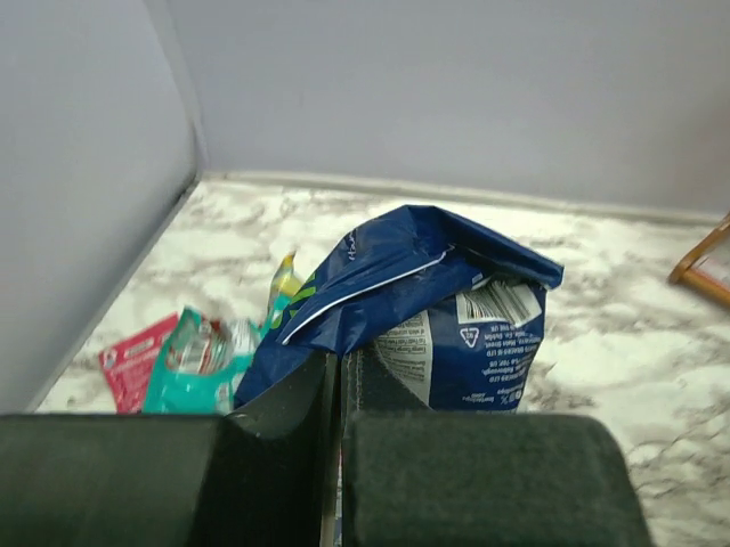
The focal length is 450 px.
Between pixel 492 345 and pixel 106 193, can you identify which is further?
pixel 106 193

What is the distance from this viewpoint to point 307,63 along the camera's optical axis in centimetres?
60.4

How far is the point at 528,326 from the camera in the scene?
0.479 feet

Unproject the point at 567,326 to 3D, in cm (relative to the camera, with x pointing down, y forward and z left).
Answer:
(5.4, 51.6, -23.0)

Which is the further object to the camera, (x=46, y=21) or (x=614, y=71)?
(x=614, y=71)

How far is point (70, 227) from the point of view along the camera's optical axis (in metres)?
0.497

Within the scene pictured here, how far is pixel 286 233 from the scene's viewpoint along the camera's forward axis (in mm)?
611

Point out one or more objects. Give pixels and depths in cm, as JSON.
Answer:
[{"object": "crumpled blue packet", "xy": [434, 308], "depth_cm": 14.2}, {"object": "red-pink packet", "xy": [131, 359], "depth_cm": 45.3}, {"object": "teal packet", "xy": [200, 359], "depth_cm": 38.6}]

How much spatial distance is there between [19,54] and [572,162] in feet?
2.189

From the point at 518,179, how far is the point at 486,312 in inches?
23.37

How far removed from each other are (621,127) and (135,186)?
0.669 meters

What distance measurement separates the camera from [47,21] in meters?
0.438

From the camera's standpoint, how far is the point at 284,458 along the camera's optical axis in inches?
1.75

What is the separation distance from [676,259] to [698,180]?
13.3 centimetres

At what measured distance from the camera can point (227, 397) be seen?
14.01 inches

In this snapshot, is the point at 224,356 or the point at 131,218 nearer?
the point at 224,356

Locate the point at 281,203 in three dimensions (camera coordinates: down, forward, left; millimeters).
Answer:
(-112, 660, 130)

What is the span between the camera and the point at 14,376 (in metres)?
0.440
